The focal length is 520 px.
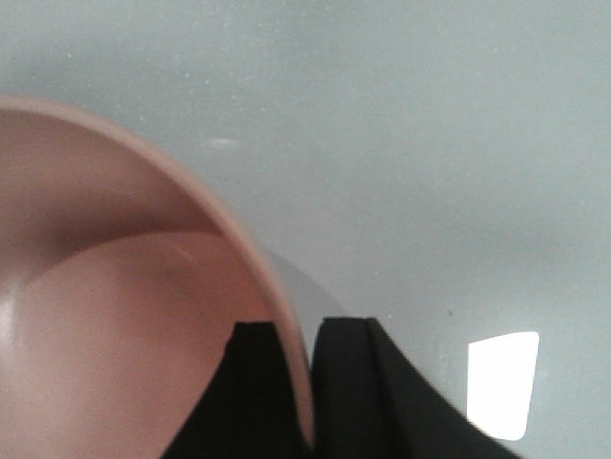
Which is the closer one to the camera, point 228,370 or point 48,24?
point 228,370

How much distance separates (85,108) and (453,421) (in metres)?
0.153

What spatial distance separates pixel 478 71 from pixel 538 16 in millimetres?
22

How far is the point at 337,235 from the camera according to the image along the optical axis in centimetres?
16.7

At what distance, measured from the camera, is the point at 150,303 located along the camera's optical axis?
0.157 metres

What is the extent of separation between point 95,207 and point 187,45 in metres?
0.063

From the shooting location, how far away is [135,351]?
0.514 feet

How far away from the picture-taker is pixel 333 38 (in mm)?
162

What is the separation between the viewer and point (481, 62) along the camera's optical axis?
0.157 m

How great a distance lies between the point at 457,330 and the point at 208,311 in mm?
77

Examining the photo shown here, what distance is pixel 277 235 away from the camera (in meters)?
0.169

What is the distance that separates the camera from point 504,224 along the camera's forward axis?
15.9cm

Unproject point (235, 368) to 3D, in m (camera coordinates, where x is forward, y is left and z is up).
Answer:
(0.094, 0.013, -0.025)

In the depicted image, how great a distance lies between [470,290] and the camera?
0.162 m

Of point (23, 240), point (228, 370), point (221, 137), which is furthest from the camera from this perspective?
point (221, 137)

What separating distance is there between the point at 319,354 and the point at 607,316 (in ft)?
0.343

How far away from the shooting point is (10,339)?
15.2 cm

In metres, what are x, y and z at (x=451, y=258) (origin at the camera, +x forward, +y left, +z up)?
(0.162, -0.045, -0.009)

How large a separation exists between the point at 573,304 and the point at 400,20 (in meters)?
0.099

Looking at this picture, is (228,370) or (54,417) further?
(54,417)

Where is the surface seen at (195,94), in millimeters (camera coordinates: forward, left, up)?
(170, 36, 44)

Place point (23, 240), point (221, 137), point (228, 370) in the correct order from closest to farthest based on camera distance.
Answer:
point (228, 370) → point (23, 240) → point (221, 137)
